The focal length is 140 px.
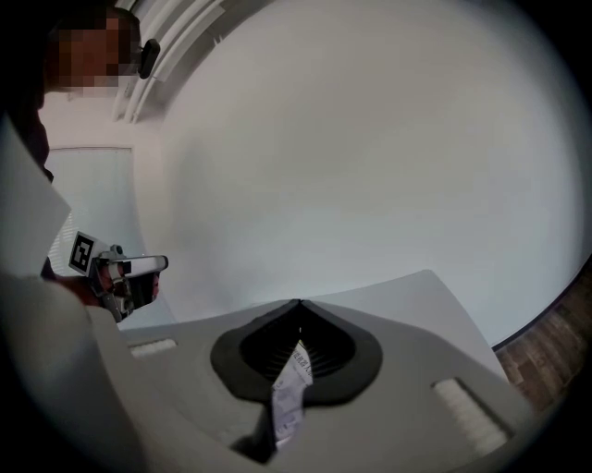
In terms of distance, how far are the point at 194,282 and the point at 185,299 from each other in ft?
0.555

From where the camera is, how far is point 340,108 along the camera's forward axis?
0.306 m

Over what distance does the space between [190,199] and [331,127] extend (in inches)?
30.92

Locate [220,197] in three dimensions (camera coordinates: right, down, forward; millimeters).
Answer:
(-345, -165, 571)

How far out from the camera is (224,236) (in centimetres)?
60.9

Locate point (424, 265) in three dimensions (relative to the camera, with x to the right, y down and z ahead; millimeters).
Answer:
(367, 92, 320)

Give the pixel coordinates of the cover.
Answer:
[291,389]

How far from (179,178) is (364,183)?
3.247 ft

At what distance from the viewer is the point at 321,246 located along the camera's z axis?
43.6 centimetres

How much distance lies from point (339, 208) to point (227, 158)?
502mm

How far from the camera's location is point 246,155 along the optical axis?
471 mm

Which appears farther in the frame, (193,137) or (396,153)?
(193,137)

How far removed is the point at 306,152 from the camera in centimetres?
38.2

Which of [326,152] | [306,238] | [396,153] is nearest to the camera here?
[396,153]

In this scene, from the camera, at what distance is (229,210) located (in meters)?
0.563

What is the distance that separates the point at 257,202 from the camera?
496mm

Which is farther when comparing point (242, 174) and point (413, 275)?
point (242, 174)

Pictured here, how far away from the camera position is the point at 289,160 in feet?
1.345
